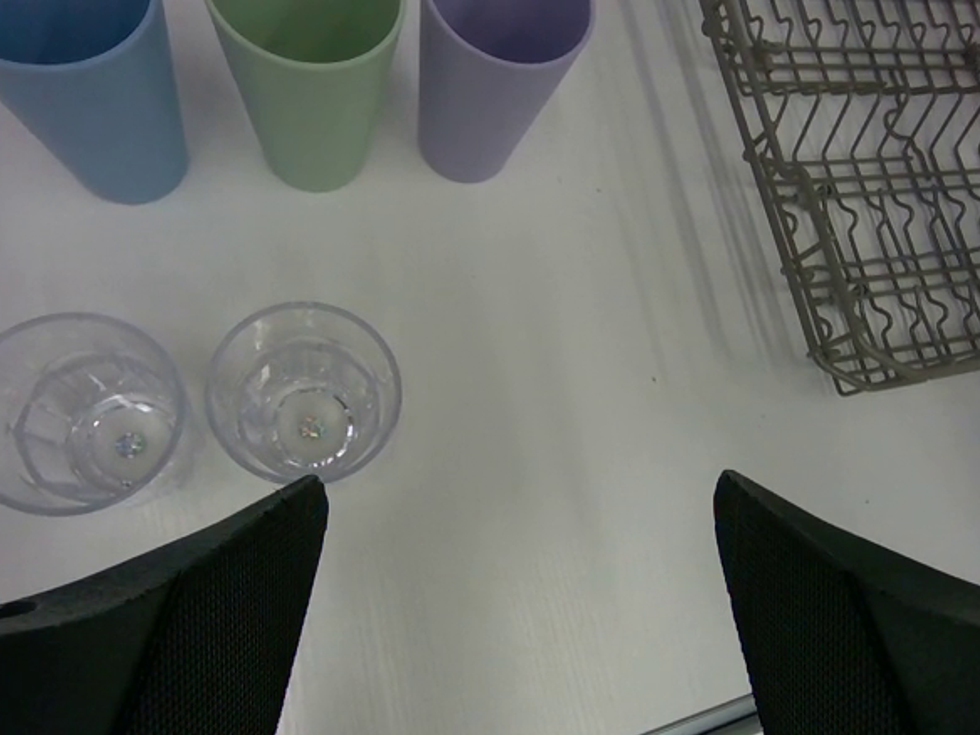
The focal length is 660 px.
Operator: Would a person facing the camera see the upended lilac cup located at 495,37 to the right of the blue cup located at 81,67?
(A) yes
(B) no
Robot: B
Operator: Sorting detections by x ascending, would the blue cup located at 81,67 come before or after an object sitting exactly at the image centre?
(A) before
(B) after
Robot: A
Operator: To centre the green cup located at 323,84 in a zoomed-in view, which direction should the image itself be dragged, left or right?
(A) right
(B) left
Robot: A
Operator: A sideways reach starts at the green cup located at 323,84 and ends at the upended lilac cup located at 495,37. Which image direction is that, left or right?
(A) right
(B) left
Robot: A
